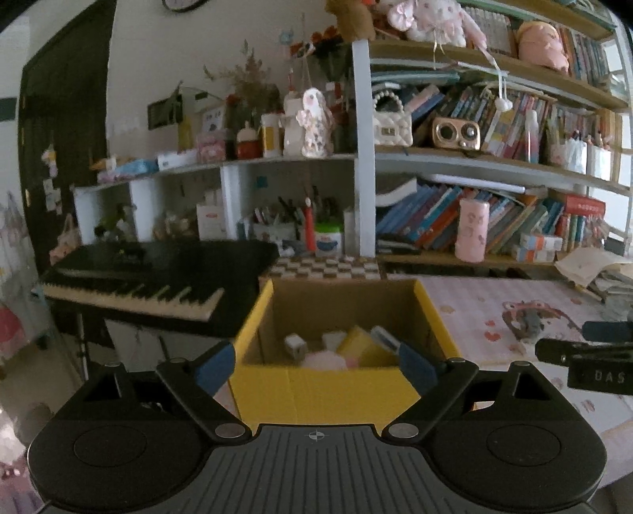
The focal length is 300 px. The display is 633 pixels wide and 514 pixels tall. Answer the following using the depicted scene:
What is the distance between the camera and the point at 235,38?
795 millimetres

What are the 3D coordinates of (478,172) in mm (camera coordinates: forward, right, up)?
(719, 452, 283)

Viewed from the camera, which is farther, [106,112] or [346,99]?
[106,112]

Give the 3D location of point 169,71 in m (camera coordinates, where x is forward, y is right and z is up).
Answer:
(0.870, -0.603, 0.808)

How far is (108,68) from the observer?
0.912 m

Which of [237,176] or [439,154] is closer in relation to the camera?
[439,154]

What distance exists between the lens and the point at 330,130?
67.0 cm

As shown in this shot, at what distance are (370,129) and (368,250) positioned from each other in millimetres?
291

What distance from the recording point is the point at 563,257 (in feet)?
2.142

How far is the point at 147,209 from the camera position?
2.978 ft

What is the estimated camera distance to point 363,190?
0.663 metres

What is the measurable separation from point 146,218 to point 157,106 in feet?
1.499

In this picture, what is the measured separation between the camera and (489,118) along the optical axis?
24.16 inches

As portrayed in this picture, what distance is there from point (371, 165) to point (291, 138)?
0.190 m

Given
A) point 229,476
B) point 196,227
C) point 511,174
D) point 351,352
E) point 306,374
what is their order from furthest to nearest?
point 196,227, point 511,174, point 351,352, point 306,374, point 229,476

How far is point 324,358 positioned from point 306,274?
305 mm

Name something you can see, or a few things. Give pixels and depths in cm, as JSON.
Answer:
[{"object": "back crowded bookshelves", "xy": [495, 214], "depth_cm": 69.5}, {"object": "yellow cardboard box", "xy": [325, 390], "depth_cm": 25.4}, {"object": "pink cylinder", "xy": [471, 229], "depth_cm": 66.1}, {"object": "white block", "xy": [295, 345], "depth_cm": 42.3}, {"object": "black keyboard", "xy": [158, 273], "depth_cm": 69.1}]

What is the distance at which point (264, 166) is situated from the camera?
940 mm
